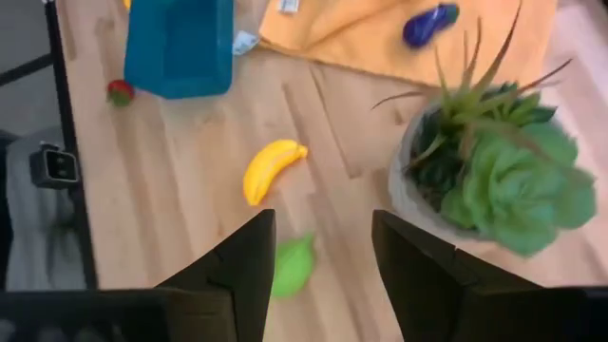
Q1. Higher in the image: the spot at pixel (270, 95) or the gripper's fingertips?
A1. the spot at pixel (270, 95)

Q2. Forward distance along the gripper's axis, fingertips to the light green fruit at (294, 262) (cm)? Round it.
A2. ~19cm

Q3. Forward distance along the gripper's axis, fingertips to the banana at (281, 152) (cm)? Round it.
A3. ~26cm

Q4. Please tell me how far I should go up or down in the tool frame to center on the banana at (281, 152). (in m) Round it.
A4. 0.06m down

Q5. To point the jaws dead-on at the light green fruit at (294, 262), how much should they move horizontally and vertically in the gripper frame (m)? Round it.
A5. 0.02m left, then 0.16m down

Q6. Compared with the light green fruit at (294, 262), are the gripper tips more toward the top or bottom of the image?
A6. top

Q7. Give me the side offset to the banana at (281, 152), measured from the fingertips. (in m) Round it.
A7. 0.04m left

